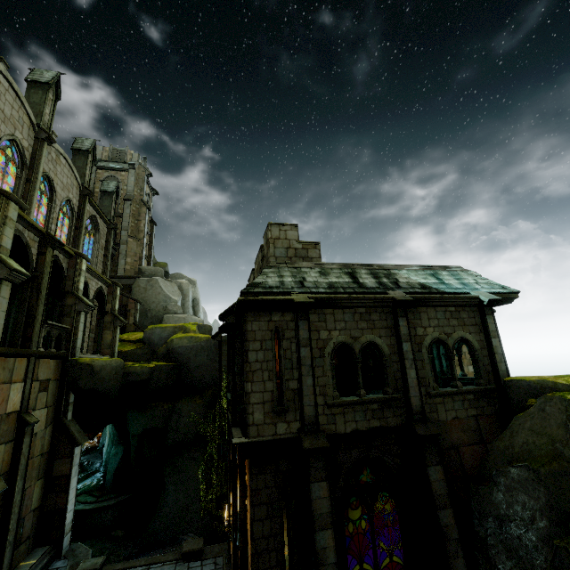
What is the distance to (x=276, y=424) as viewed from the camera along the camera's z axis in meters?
8.72

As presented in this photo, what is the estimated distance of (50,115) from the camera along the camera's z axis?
18.4 meters

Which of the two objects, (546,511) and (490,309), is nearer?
(546,511)

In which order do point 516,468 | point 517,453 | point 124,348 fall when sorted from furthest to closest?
point 124,348, point 517,453, point 516,468

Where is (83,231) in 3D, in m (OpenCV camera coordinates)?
(-15.85, -4.23, 22.39)

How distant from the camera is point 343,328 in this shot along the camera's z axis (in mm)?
9898

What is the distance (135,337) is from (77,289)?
32.1 feet

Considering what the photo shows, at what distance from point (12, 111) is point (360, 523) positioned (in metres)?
27.6

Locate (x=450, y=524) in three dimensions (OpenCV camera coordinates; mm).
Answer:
(4801, 6948, 8281)

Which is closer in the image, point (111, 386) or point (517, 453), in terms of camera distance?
point (517, 453)

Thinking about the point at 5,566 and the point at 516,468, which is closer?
the point at 516,468

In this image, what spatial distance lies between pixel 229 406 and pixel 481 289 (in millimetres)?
12434

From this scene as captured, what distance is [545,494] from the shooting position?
6918 millimetres

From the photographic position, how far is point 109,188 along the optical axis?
96.4ft

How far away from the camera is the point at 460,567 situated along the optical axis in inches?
312

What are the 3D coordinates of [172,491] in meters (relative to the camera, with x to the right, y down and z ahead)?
(-6.66, 12.20, 16.86)

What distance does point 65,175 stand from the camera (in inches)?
814

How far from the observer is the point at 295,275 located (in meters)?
11.0

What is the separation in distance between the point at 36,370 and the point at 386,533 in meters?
16.9

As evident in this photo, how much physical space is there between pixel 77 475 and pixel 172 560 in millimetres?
6194

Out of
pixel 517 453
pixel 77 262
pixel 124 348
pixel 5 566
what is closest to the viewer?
pixel 517 453

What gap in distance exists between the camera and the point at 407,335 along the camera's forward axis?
402 inches

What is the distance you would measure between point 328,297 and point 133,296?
25.9 meters
